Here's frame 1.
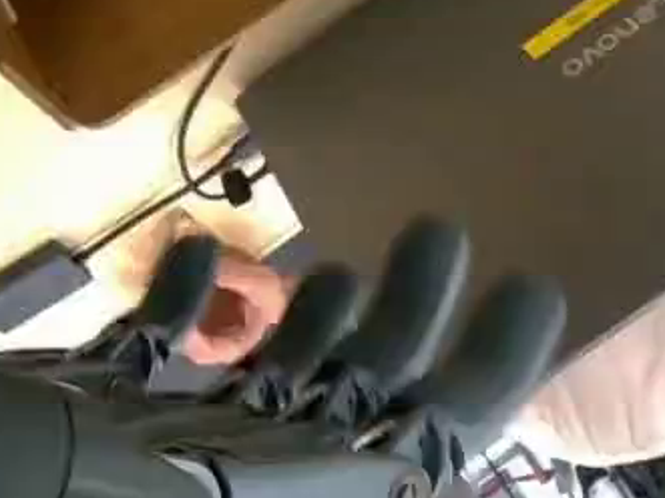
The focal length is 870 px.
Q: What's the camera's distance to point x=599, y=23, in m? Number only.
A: 0.418
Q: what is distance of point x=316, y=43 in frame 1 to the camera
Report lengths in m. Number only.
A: 0.506
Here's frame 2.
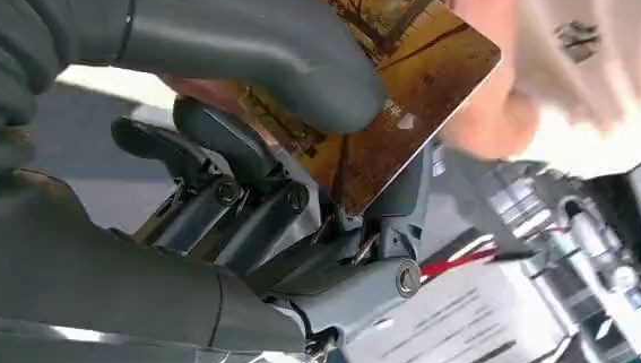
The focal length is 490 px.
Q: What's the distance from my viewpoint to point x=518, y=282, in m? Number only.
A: 5.810
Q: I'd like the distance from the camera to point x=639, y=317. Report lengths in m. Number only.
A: 5.120
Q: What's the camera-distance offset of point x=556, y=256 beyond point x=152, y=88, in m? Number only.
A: 4.942
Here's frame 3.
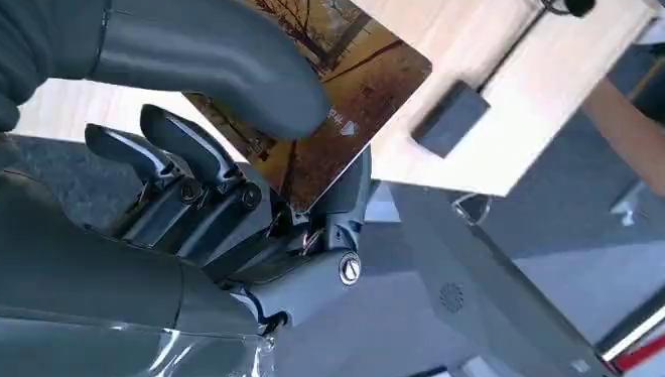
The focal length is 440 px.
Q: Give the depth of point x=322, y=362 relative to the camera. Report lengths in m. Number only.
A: 2.589
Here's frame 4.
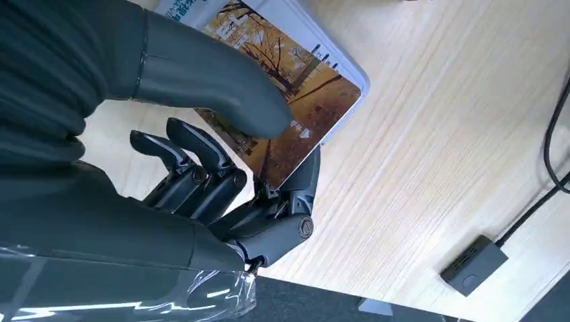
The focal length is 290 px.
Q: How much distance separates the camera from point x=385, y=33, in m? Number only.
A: 0.205
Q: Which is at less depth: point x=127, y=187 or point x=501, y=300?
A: point x=127, y=187
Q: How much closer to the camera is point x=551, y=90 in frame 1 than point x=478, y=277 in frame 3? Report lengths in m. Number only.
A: 0.960
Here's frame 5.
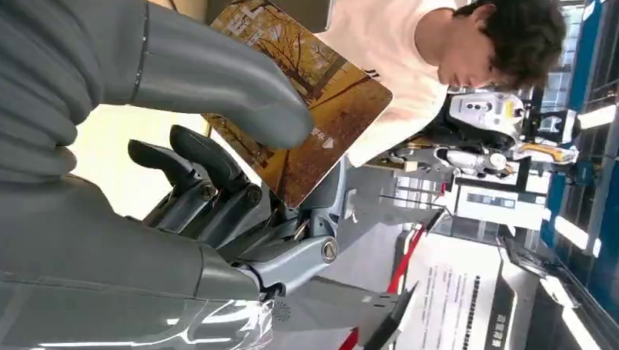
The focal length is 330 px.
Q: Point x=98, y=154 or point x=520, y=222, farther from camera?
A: point x=520, y=222
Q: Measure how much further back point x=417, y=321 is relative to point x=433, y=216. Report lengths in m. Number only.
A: 2.735
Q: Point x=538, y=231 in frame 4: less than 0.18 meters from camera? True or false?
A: false
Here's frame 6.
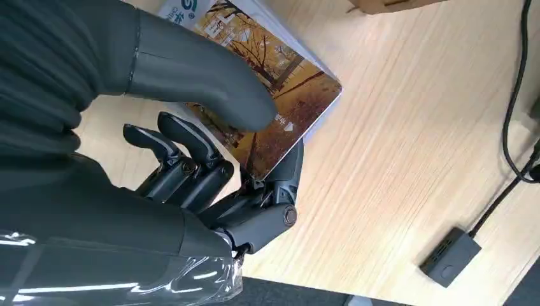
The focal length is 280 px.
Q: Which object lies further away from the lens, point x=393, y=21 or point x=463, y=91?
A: point x=463, y=91
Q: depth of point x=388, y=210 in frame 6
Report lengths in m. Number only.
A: 0.293
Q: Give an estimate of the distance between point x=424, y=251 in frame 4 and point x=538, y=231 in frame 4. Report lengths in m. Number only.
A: 0.170
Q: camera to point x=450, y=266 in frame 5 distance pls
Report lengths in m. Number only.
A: 5.883
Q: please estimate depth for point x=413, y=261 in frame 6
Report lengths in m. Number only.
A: 0.336
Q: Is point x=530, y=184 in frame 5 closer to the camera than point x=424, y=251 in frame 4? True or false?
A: false
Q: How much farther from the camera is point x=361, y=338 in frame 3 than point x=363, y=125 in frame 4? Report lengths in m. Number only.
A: 2.411
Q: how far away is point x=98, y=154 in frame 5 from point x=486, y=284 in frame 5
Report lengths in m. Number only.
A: 6.488
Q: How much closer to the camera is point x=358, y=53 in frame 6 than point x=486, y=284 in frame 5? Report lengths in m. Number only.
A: 5.448
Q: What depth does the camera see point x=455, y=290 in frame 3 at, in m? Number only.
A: 1.409
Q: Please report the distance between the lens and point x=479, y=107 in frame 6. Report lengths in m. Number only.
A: 0.285
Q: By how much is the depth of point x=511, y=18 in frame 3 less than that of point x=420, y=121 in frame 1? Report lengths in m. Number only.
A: 0.060
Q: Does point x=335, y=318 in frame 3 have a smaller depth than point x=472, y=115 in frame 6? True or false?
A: false
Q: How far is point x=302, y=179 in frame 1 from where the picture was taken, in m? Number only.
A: 0.457
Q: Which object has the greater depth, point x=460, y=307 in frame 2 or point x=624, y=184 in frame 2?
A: point x=460, y=307 in frame 2
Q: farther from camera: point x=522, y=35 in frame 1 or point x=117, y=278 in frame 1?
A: point x=117, y=278 in frame 1
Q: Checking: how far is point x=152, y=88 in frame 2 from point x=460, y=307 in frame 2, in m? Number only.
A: 6.079
